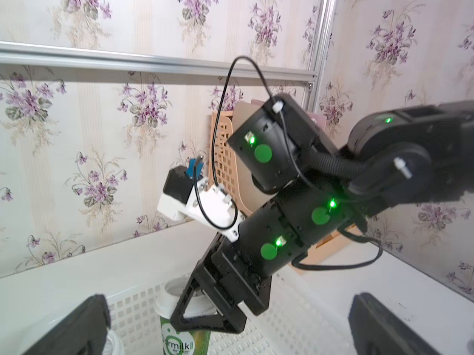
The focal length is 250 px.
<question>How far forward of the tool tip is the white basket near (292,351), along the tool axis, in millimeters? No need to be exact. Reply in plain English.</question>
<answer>162mm or so.</answer>
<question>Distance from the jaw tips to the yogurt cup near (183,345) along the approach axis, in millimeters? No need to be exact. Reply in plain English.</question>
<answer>Approximately 82mm.</answer>
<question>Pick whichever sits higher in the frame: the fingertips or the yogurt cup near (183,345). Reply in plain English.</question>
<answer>The fingertips are higher in the frame.</answer>
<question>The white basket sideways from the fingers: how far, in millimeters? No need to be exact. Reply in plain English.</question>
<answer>I'd say 94mm to the right.</answer>
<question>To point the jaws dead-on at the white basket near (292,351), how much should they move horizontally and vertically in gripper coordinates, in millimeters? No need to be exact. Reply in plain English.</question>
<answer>Move 94mm to the right and 330mm down.</answer>
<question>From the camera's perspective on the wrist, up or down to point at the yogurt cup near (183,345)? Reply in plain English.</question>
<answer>Move down in the image.</answer>
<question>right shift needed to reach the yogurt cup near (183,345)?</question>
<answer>no</answer>
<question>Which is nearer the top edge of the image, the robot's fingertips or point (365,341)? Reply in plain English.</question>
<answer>The robot's fingertips are closer to the top edge than point (365,341).</answer>
